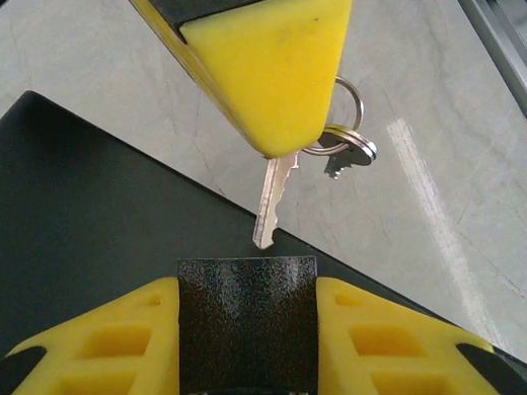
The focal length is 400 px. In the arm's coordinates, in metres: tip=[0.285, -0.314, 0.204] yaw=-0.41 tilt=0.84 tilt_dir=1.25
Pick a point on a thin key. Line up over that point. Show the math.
Thin key: pixel (280, 166)
Spot straight below the gripper: (249, 303)
Error right in the picture ~ 0.009 m
Error up in the picture ~ 0.030 m
Picture right, in the arm's axes = (cos(yaw), sin(yaw)) = (cos(-0.41), sin(-0.41)) = (0.917, -0.399)
Picture up, in the arm's axes = (-sin(yaw), cos(yaw)) = (0.399, 0.917)
Move = error right * picture right + error up * picture up = 0.009 * (0.917, -0.399) + 0.030 * (0.399, 0.917) = (0.020, 0.024) m
New position = tip + move = (0.285, -0.314) + (0.020, 0.024) = (0.305, -0.290) m
Length of the move = sqrt(0.020**2 + 0.024**2) = 0.031 m
Lined up before moving (within 0.02 m)? 0.031 >= 0.02, so no
